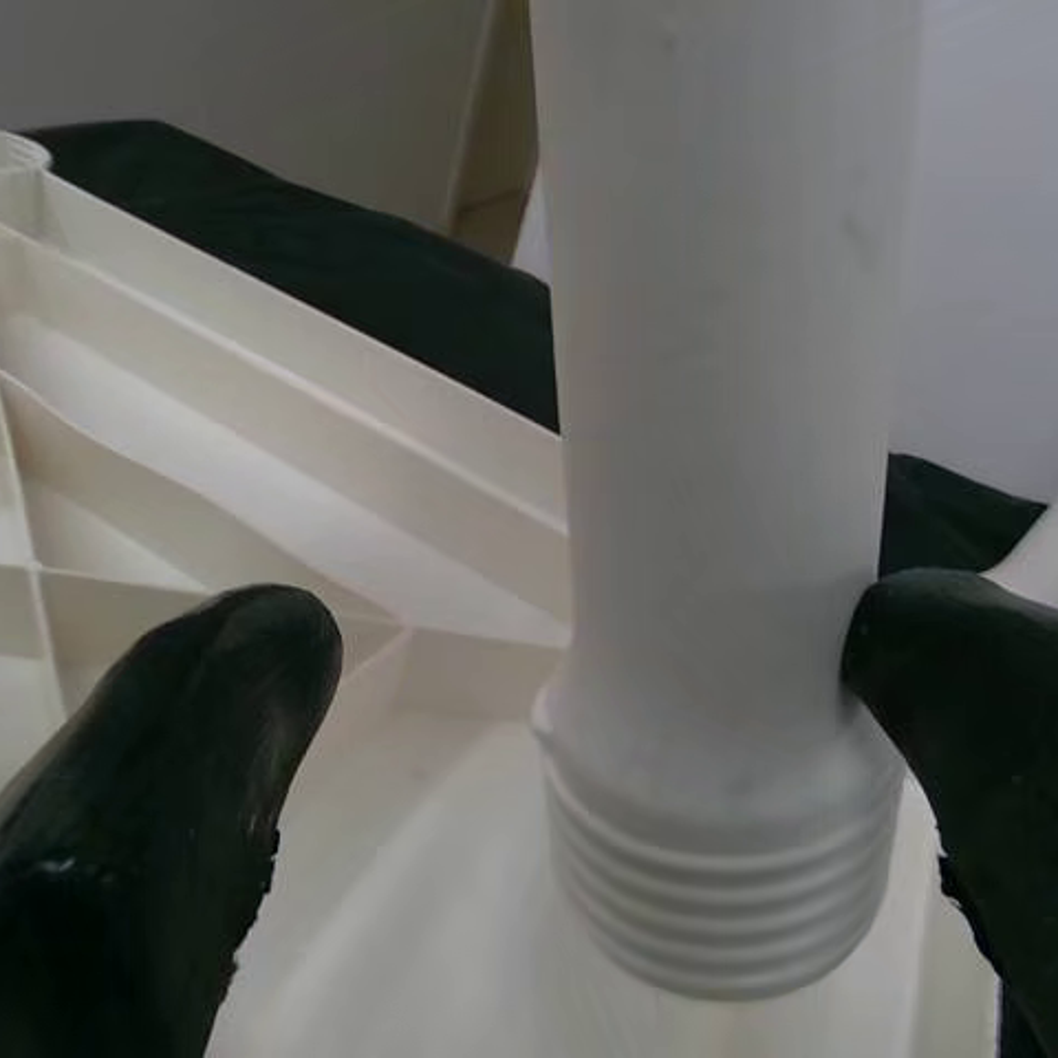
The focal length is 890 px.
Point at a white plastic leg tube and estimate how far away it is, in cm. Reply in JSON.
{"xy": [726, 137], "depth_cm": 7.2}
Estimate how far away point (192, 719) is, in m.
0.069
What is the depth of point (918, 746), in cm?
8.1
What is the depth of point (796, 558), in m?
0.089
